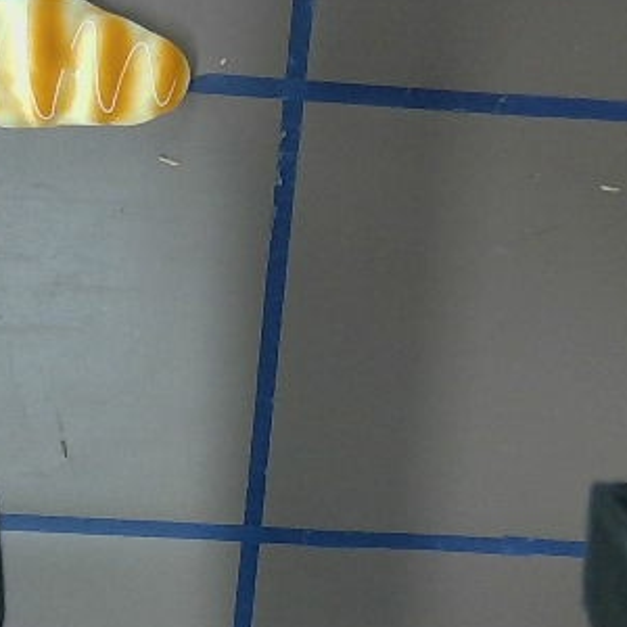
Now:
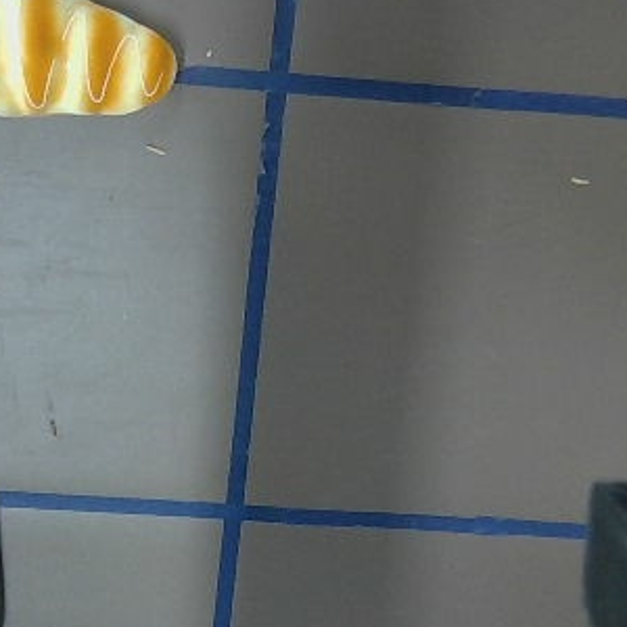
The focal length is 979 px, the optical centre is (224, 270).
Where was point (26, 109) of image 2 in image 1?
[34, 120]
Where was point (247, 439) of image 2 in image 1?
[265, 459]
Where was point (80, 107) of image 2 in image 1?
[90, 118]
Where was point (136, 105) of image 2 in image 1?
[148, 115]
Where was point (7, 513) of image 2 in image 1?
[17, 533]
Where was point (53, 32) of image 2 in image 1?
[61, 41]
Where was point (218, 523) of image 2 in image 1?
[235, 545]
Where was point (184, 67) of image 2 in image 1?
[197, 76]
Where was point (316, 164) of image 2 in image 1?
[334, 174]
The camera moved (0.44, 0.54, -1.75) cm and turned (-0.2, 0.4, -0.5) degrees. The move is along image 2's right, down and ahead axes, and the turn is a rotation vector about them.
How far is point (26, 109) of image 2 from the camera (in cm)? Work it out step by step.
Same point in image 1: (34, 120)
Lens distortion: small
Without the rotation = (34, 120) rotated by (0.2, -0.4, 0.5) degrees = (28, 115)
Disparity in y = 115 - 109 = 6 px, too small to triangulate
Depth ~ 45.9 cm
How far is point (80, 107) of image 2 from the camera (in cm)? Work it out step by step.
Same point in image 1: (90, 118)
Lens distortion: small
Without the rotation = (90, 118) rotated by (0.2, -0.4, 0.5) degrees = (84, 113)
Disparity in y = 113 - 107 = 6 px, too small to triangulate
Depth ~ 45.9 cm
